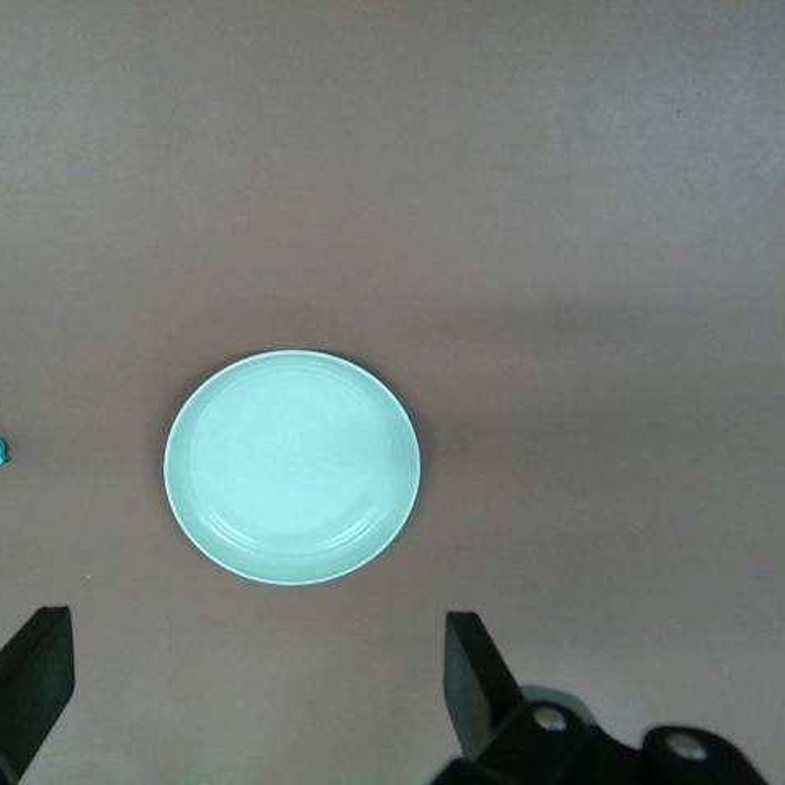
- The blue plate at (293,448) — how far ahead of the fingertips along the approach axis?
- 343 mm
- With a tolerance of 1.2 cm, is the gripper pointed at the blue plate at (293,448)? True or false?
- false
